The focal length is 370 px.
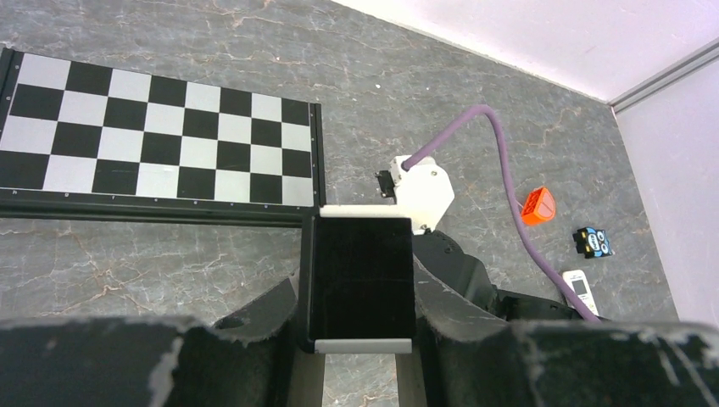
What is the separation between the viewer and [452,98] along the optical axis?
2.109ft

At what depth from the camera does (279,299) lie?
8.9cm

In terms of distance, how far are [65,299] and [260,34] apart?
0.40 metres

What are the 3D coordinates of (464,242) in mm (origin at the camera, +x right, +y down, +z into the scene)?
(147, 56, 544)

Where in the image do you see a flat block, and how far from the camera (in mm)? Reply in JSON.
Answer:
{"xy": [360, 254], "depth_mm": 78}

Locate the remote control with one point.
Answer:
(582, 290)

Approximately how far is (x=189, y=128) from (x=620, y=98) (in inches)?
37.84

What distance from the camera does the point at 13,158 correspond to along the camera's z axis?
320mm

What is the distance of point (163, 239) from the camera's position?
380mm

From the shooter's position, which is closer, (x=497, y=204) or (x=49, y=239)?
(x=49, y=239)

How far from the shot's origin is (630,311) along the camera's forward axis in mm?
646

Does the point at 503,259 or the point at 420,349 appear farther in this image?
the point at 503,259

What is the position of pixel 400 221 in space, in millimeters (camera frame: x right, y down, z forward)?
(8, 4, 82)

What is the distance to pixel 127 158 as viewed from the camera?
0.36 meters

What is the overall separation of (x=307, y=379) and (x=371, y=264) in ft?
0.10

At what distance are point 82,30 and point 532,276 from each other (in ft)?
2.26

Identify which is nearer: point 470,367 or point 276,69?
point 470,367

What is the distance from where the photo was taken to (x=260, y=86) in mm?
491

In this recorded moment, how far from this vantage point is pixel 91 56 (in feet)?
1.35
